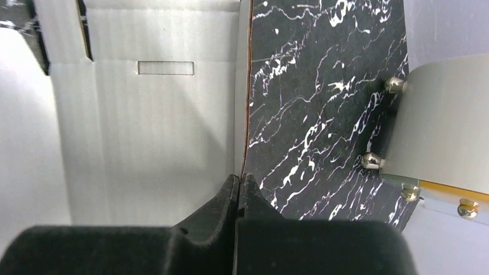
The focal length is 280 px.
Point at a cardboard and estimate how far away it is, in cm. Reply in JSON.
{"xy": [152, 103], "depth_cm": 15.7}
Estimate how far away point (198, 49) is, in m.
0.16
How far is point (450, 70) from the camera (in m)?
0.35
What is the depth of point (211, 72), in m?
0.16
